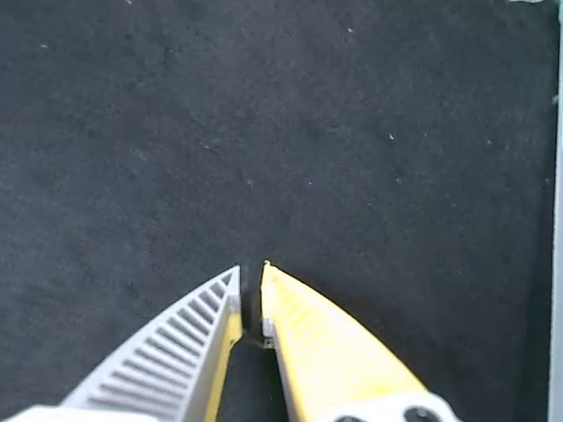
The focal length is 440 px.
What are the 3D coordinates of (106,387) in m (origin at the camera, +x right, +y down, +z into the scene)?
(-0.032, 0.032, 0.080)

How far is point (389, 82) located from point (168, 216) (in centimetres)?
8.4

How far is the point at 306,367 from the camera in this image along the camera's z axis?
3.42 inches

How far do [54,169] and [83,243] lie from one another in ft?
0.082

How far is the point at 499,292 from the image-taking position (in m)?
0.142

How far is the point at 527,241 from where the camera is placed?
0.145 meters

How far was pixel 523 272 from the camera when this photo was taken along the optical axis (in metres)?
0.144

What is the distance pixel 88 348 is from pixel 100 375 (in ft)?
0.171

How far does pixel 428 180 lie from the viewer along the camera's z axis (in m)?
0.146

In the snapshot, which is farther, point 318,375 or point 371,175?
point 371,175

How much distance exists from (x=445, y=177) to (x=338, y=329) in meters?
0.074

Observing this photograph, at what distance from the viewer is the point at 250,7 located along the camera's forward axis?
0.148 m

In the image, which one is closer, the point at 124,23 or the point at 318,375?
the point at 318,375

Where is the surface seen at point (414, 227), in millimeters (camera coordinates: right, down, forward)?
(42, 5, 142)

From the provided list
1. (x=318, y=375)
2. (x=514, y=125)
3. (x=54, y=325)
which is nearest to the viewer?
(x=318, y=375)

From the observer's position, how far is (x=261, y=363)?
13.0 cm

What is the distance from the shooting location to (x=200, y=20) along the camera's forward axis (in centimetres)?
14.7

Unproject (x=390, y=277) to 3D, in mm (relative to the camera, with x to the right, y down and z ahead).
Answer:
(34, 21, 139)

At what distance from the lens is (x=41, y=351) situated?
0.128 meters

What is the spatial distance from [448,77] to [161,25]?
9.6 centimetres

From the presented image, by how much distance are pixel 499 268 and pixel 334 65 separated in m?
0.084

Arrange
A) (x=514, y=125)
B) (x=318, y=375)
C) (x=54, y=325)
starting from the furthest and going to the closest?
(x=514, y=125) > (x=54, y=325) > (x=318, y=375)

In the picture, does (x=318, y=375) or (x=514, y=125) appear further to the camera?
(x=514, y=125)
